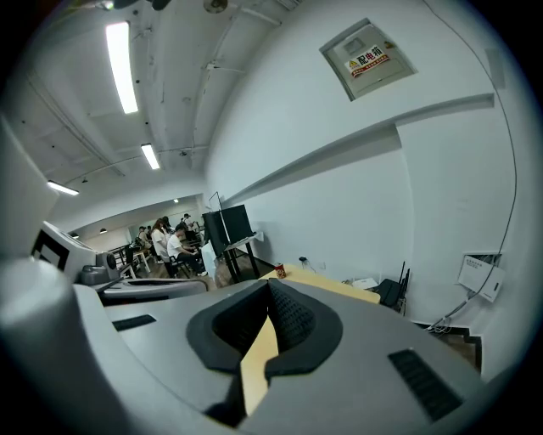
Q1. How distant is point (246, 126) from point (360, 206)?
(A) 0.9 m
(B) 1.6 m
A1. B

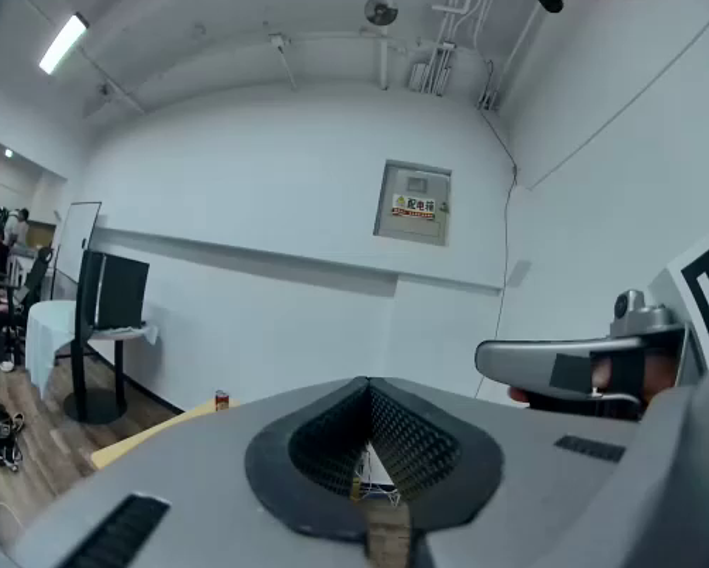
Q2. How distant is point (455, 180) from point (359, 372)?
(A) 2.7 m
(B) 1.4 m
(C) 5.0 m
A2. B

